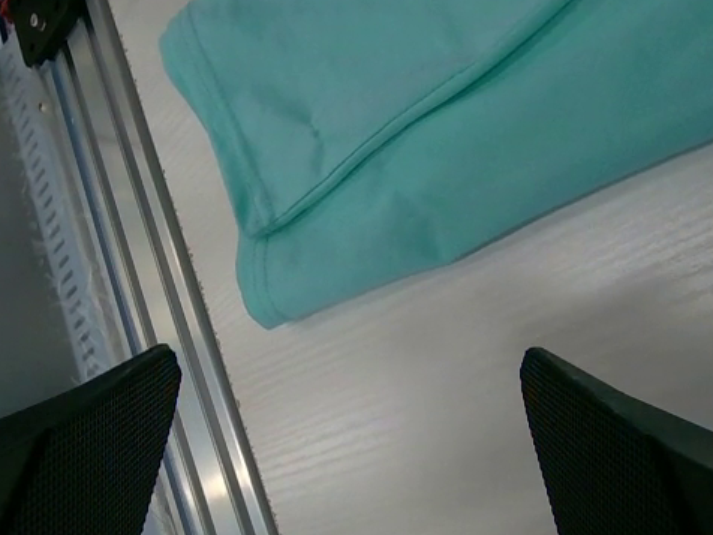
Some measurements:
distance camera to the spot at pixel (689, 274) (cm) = 16.5
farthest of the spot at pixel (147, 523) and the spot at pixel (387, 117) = spot at pixel (147, 523)
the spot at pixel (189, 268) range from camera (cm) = 31.0
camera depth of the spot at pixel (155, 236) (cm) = 32.7
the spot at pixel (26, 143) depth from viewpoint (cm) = 41.7
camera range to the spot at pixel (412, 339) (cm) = 22.3
